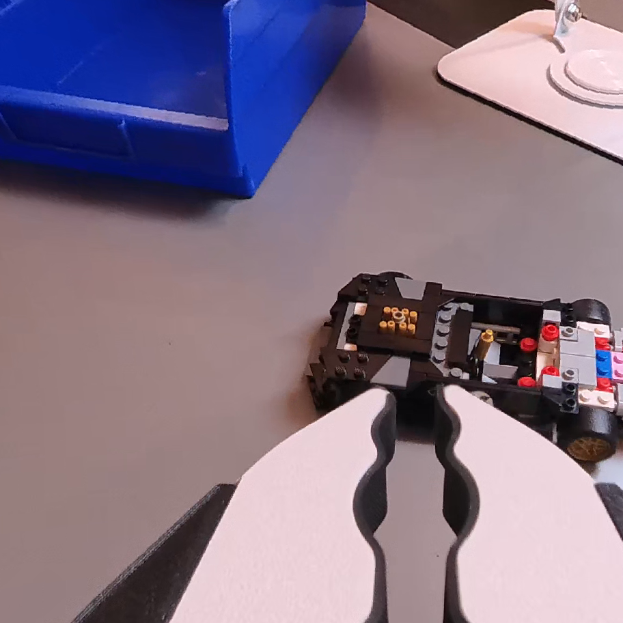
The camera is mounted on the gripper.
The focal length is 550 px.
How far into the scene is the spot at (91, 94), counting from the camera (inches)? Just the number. 18.8
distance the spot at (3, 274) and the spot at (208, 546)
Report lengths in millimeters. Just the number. 307
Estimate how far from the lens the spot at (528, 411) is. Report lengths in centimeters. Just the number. 21.5
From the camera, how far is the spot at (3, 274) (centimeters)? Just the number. 34.8
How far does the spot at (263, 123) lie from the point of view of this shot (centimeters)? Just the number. 36.6
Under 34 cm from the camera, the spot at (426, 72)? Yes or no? No
